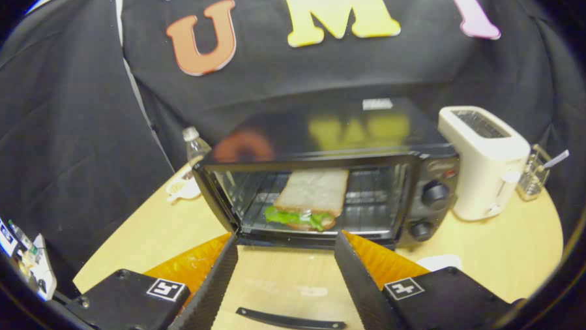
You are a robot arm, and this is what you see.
1. From the camera's viewpoint, is the surface at (241, 87) closer in than the surface at (411, 220)?
no
2. Given 100 cm, is the surface at (422, 70) nearer the camera than that?
yes
3. Can you tell if the surface at (418, 62) is closer to the camera than the surface at (180, 288)?
no
4. What is the depth value of the surface at (302, 92)? Reply in plain English.
From the lens, the surface at (302, 92) is about 58.8 cm away.
5. What distance separates the surface at (307, 38) from the camera? Reply in plain English.
The distance from the camera to the surface at (307, 38) is 49.8 cm.
6. Distance from the surface at (302, 92) to the surface at (180, 288)? Reply in plain English.
The Euclidean distance from the surface at (180, 288) to the surface at (302, 92) measures 61.1 cm.
